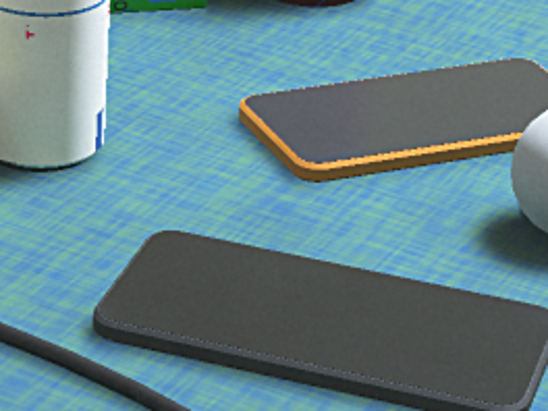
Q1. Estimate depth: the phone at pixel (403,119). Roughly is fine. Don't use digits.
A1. One thousand twenty-two millimetres.

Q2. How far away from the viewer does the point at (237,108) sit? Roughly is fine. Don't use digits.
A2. One thousand thirty-nine millimetres.

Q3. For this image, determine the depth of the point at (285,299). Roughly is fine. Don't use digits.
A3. Eight hundred eighty-five millimetres.

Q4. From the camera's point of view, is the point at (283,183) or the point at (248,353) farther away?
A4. The point at (283,183).

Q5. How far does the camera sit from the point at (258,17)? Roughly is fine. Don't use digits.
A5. One thousand one hundred twenty-four millimetres.

